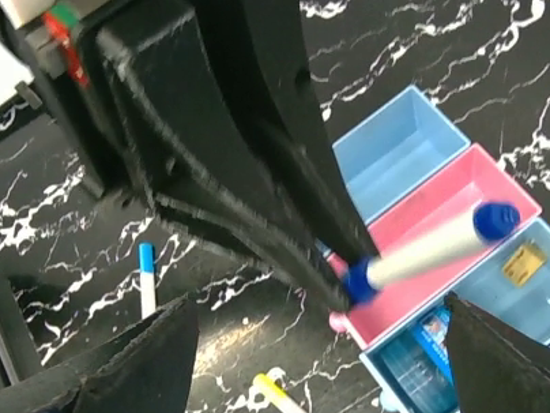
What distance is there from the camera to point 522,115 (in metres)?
0.477

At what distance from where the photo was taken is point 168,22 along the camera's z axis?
0.414ft

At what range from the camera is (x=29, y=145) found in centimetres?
62.7

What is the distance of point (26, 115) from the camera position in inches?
25.26

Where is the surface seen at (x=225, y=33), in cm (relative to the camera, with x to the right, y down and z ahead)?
(-1.4, -4.8, 15.4)

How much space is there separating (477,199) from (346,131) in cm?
14.1

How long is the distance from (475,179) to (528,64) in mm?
134

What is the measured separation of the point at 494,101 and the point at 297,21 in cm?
39.1

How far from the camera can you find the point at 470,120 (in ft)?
1.604

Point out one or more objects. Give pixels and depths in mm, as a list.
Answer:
- pink bin (462,196): 463 mm

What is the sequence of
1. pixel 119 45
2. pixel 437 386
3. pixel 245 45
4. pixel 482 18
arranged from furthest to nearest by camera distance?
1. pixel 482 18
2. pixel 437 386
3. pixel 245 45
4. pixel 119 45

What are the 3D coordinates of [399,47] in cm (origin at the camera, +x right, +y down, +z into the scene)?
(12.5, -15.9, 53.5)

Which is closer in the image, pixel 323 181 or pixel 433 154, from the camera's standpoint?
pixel 323 181

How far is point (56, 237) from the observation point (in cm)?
57.6

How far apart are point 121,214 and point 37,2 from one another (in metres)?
0.451

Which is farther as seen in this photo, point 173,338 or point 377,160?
point 377,160

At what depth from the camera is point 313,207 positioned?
0.190 meters

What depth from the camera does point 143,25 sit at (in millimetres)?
125
